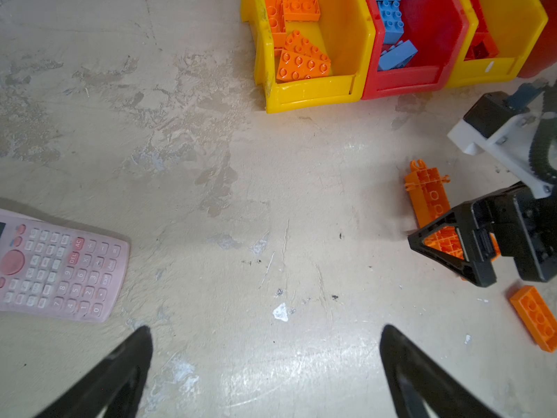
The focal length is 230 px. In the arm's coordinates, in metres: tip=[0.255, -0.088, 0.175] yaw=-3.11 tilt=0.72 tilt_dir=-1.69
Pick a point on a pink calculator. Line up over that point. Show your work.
Pink calculator: pixel (22, 264)
Spot straight below the gripper: (243, 291)
Error right in the picture ~ -0.203 m
Error up in the picture ~ 0.027 m
Picture right, in the arm's axes = (cos(yaw), sin(yaw)) = (cos(-3.11), sin(-3.11)) = (-1.000, -0.032)
Picture up, in the arm's axes = (-sin(yaw), cos(yaw)) = (0.032, -1.000)
Move = error right * picture right + error up * picture up = -0.203 * (-1.000, -0.032) + 0.027 * (0.032, -1.000) = (0.204, -0.021) m
New position = tip + move = (0.255, -0.088) + (0.204, -0.021) = (0.459, -0.109) m
Length of the move = sqrt(0.204**2 + (-0.021)**2) = 0.205 m
Lined up before the move (within 0.02 m)? 0.205 >= 0.02, so no
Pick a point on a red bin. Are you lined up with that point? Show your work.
Red bin: pixel (435, 21)
Spot straight below the gripper: (243, 291)
Error right in the picture ~ 0.233 m
Error up in the picture ~ 0.300 m
Picture right, in the arm's axes = (cos(yaw), sin(yaw)) = (cos(-3.11), sin(-3.11)) = (-1.000, -0.032)
Picture up, in the arm's axes = (-sin(yaw), cos(yaw)) = (0.032, -1.000)
Move = error right * picture right + error up * picture up = 0.233 * (-1.000, -0.032) + 0.300 * (0.032, -1.000) = (-0.223, -0.307) m
New position = tip + move = (0.255, -0.088) + (-0.223, -0.307) = (0.032, -0.395) m
Length of the move = sqrt((-0.223)**2 + (-0.307)**2) = 0.379 m
Lined up (within 0.02 m)? 0.379 >= 0.02, so no
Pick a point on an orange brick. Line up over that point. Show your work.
Orange brick: pixel (541, 324)
Spot straight below the gripper: (243, 291)
Error right in the picture ~ 0.352 m
Error up in the picture ~ -0.041 m
Picture right, in the arm's axes = (cos(yaw), sin(yaw)) = (cos(-3.11), sin(-3.11)) = (-1.000, -0.032)
Picture up, in the arm's axes = (-sin(yaw), cos(yaw)) = (0.032, -1.000)
Move = error right * picture right + error up * picture up = 0.352 * (-1.000, -0.032) + (-0.041) * (0.032, -1.000) = (-0.353, 0.030) m
New position = tip + move = (0.255, -0.088) + (-0.353, 0.030) = (-0.098, -0.058) m
Length of the move = sqrt((-0.353)**2 + 0.030**2) = 0.354 m
Lined up before the move (within 0.02 m)? 0.354 >= 0.02, so no
